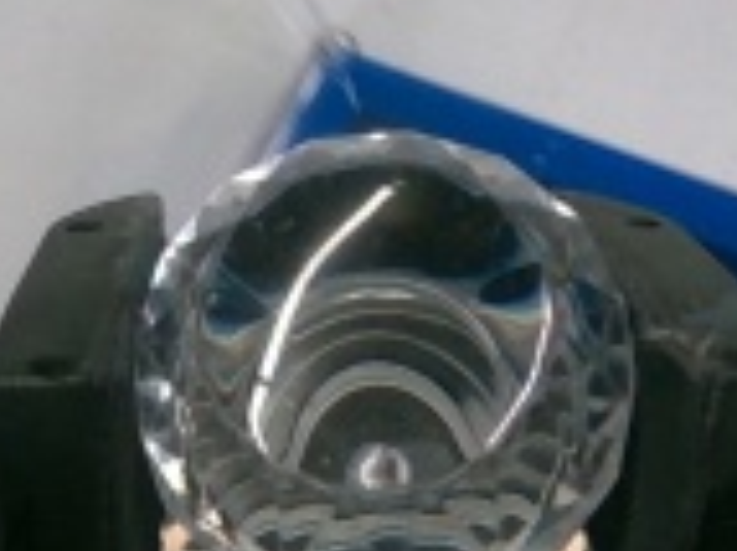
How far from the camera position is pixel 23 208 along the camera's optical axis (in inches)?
7.21

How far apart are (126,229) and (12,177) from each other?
0.09m

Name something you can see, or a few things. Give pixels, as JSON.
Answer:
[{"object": "faceted clear knob", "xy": [383, 373]}]

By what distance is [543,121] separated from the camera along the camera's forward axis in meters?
0.17

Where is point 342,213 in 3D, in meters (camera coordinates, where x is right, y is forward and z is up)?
(-0.003, 0.100, 0.005)

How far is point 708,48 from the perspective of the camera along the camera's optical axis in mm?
195

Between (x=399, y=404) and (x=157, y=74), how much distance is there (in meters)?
0.11

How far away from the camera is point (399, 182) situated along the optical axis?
10.0cm

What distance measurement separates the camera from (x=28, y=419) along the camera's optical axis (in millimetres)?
79

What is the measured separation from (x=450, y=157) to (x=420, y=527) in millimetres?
33

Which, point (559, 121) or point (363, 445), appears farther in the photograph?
point (559, 121)

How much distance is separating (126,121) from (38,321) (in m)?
0.11

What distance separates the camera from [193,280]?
9.6 centimetres

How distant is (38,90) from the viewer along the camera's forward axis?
0.19m

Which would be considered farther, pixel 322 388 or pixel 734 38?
pixel 734 38

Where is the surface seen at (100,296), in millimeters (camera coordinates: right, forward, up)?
(-23, 93, -2)

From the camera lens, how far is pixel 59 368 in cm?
8.3

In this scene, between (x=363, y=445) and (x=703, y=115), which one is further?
(x=703, y=115)
